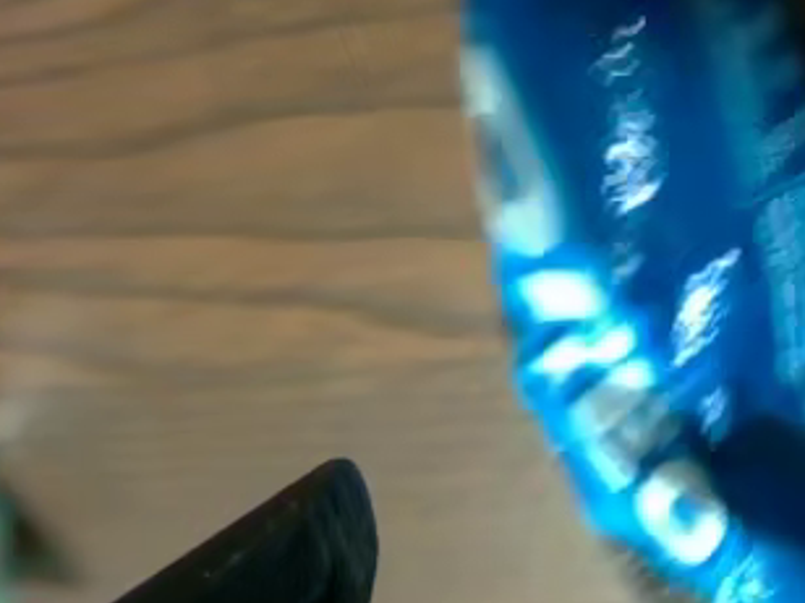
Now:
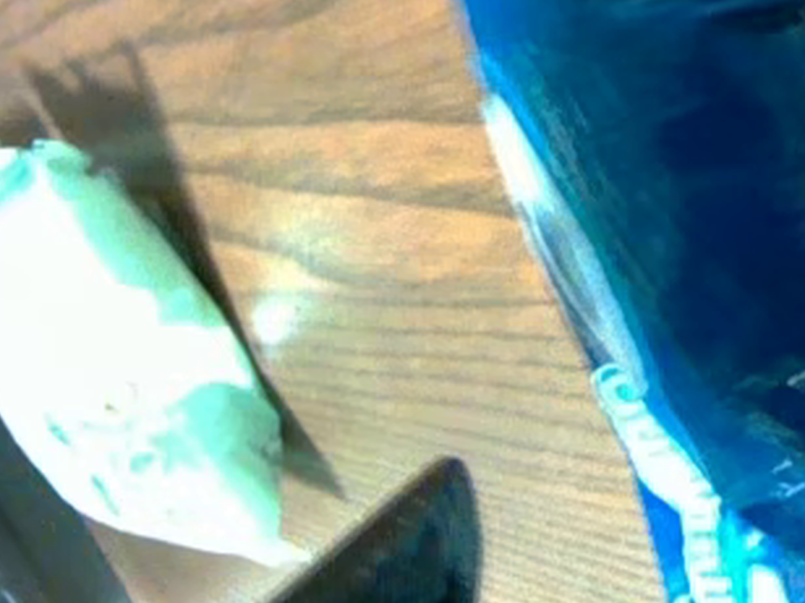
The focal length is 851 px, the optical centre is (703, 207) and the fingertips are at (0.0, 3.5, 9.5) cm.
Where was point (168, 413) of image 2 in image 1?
out of view
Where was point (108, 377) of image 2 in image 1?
out of view
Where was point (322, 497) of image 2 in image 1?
[58, 594]
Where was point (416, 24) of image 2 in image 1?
[261, 170]
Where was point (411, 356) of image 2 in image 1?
[199, 437]
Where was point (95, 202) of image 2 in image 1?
out of view
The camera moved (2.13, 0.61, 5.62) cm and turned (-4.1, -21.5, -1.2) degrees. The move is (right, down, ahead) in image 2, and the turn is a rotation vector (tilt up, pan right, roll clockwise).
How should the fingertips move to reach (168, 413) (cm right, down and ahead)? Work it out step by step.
Match in image 1: out of view, so can't triangulate
Estimated depth: about 20.6 cm
Right of the camera = (x - centre x) * depth / focal length = (168 - 703) * 20.6 / 851 = -13.0 cm
Down from the camera = (y - centre y) * depth / focal length = (413 - 207) * 20.6 / 851 = 5.0 cm
From the fingertips = (right, down, depth) - fingertips = (-13.0, 5.0, 20.6) - (0.0, 3.5, 9.5) = (-13.0, 1.5, 11.1) cm
If I closed now, would that point be between the fingertips? no
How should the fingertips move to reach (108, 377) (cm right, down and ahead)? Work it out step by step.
Match in image 1: out of view, so can't triangulate
Estimated depth: about 19.9 cm
Right of the camera: about -14.1 cm
Down from the camera: about 4.0 cm
From the fingertips = (right, down, depth) - fingertips = (-14.1, 4.0, 19.9) - (0.0, 3.5, 9.5) = (-14.1, 0.5, 10.4) cm
If I closed now, would that point be between the fingertips? no
